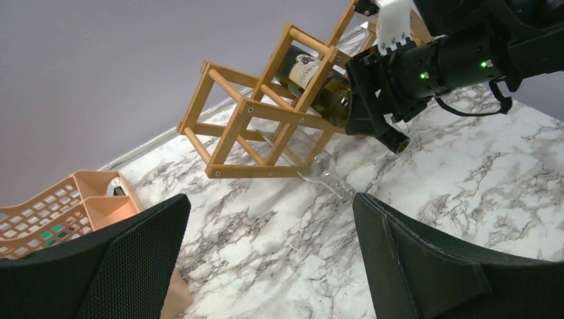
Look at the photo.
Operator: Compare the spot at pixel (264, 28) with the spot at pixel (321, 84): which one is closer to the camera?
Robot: The spot at pixel (321, 84)
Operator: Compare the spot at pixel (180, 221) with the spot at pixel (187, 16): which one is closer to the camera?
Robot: The spot at pixel (180, 221)
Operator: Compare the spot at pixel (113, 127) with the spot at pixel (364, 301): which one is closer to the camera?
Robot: The spot at pixel (364, 301)
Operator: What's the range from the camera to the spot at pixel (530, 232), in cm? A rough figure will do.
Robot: Roughly 45 centimetres
